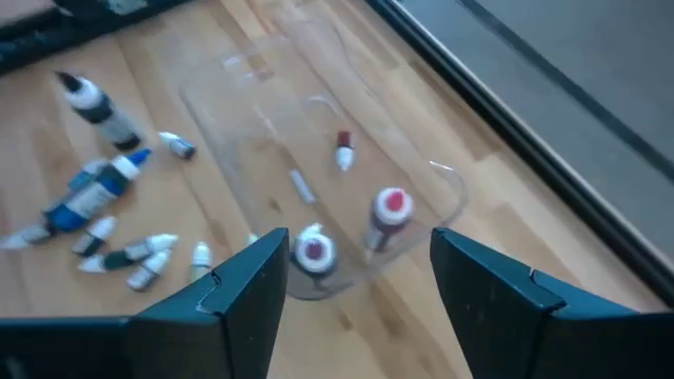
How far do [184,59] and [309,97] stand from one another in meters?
0.186

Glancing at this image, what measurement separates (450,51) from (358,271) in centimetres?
32.5

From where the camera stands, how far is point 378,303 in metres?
0.343

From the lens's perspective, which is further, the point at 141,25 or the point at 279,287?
the point at 141,25

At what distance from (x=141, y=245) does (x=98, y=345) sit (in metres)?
0.364

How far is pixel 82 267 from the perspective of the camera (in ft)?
1.135

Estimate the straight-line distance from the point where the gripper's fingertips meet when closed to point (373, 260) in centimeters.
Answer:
25.9

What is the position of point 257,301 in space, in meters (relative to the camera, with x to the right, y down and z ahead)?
(-0.017, 0.024, 0.073)

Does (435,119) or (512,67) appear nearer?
(435,119)

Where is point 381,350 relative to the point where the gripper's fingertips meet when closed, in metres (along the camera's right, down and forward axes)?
(0.033, 0.135, 0.216)

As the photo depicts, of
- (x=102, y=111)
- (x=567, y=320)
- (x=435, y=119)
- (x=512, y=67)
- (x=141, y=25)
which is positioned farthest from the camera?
(x=512, y=67)

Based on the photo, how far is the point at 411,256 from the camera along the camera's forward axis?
14.26 inches

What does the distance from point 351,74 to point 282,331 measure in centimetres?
32.9

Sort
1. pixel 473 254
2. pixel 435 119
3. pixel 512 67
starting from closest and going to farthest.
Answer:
pixel 473 254
pixel 435 119
pixel 512 67

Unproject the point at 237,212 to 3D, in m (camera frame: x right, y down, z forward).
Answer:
(-0.110, 0.026, 0.381)

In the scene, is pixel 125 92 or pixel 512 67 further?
pixel 512 67

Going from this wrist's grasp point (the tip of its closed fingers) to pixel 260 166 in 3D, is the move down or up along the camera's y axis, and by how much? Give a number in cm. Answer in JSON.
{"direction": "up", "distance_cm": 4.5}

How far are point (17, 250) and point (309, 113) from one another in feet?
1.154

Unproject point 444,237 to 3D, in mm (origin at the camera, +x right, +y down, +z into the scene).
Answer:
(31, 14, 99)

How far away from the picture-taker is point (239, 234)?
37.1 centimetres

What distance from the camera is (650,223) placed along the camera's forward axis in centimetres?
135.1

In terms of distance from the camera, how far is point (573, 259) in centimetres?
36.2

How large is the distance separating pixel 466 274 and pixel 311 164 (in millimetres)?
330

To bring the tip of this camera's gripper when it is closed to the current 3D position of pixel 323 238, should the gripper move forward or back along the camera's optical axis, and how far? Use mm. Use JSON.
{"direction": "forward", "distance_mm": 147}

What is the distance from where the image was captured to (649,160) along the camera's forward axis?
57.90 inches

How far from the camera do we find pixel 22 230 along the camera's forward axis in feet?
1.210

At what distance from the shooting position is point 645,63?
170.0 centimetres
